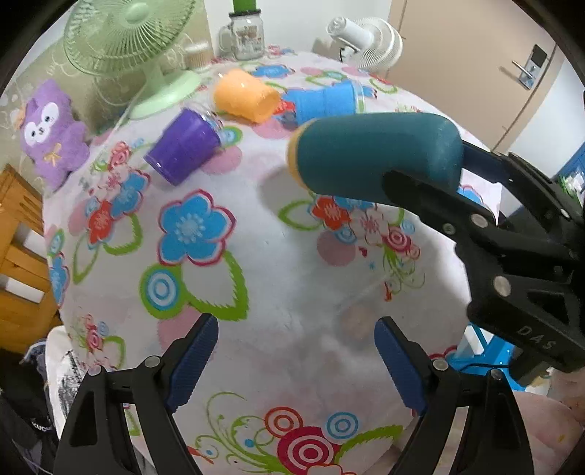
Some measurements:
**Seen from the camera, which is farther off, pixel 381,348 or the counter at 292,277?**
The farther one is the counter at 292,277.

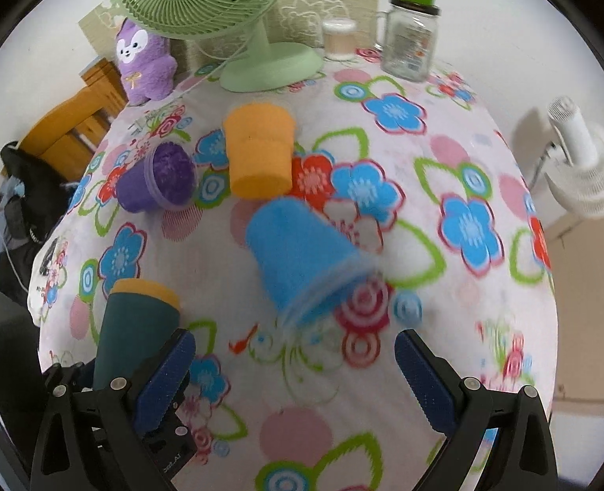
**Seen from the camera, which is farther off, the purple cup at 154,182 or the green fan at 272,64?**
The farther one is the green fan.

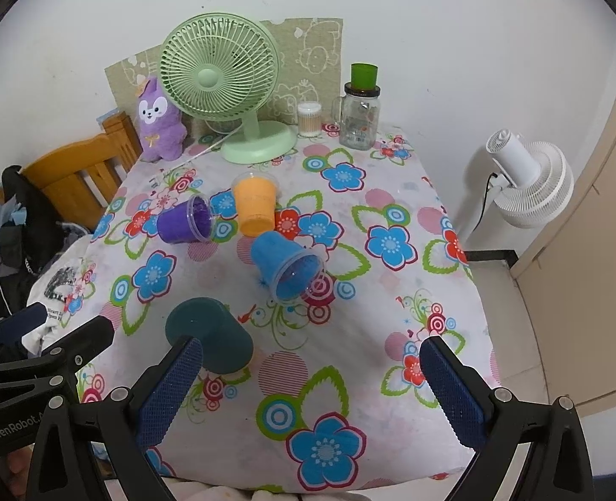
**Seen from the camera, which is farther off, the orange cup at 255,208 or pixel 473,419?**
The farther one is the orange cup at 255,208.

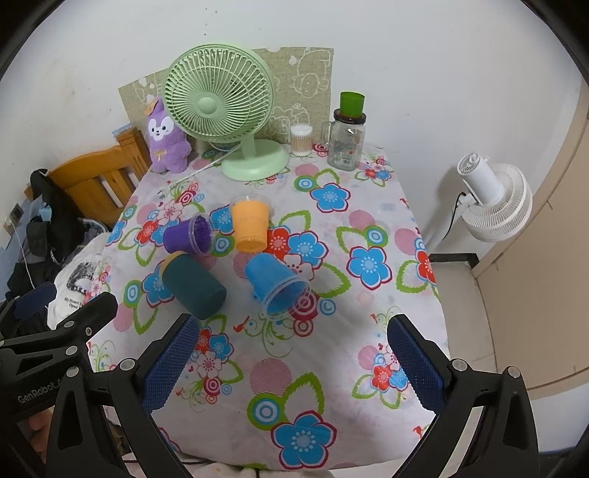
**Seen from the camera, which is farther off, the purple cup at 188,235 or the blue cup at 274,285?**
The farther one is the purple cup.

